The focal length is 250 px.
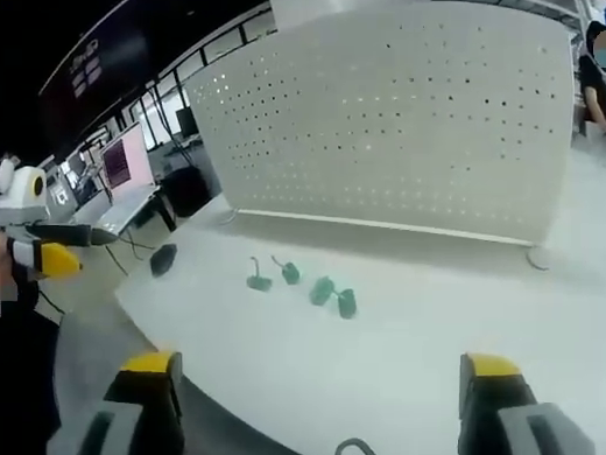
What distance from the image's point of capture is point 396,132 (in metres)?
0.324

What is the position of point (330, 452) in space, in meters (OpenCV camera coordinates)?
(0.023, 0.218, 0.165)

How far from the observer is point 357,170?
399 millimetres

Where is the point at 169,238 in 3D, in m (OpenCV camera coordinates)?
(-0.389, 0.028, 0.644)

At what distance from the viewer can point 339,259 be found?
1.304ft

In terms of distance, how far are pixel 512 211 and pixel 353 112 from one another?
29.6cm

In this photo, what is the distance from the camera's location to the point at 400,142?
1.086ft

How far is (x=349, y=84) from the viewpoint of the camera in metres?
0.314

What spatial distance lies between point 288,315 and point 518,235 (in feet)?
1.304

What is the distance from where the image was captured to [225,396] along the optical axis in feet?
0.794

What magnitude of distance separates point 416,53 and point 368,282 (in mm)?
331

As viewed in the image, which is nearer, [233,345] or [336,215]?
[233,345]

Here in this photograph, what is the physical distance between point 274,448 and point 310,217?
0.425 metres

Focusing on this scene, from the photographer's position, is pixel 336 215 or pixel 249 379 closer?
pixel 249 379

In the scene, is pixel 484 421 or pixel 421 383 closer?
pixel 484 421

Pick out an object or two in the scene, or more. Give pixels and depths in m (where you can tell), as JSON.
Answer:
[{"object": "pegboard", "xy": [396, 118], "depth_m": 0.311}, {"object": "person", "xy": [605, 84]}]

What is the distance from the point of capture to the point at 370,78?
0.294 metres

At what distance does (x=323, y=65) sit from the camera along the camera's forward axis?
12.33 inches
